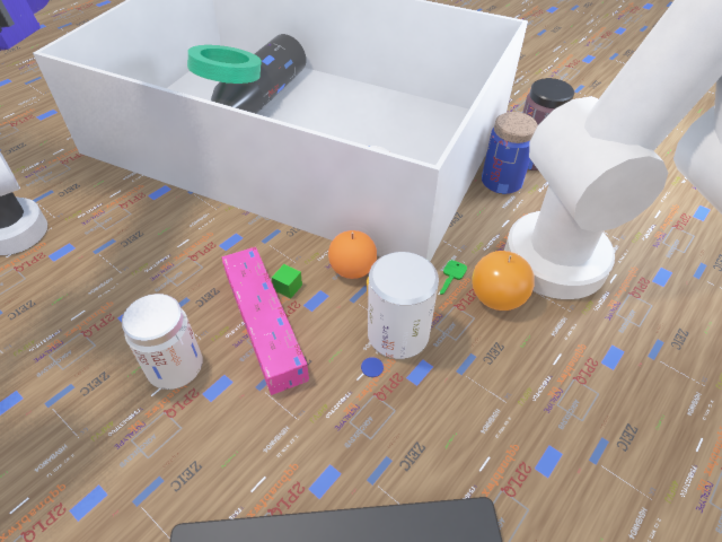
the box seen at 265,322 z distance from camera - 62 centimeters.
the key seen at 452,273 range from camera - 72 centimeters.
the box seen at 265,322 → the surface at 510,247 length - 33 centimeters.
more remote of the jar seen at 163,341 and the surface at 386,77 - The surface at 386,77.
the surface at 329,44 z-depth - 101 centimeters.
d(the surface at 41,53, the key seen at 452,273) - 65 centimeters.
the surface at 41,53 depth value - 76 centimeters.
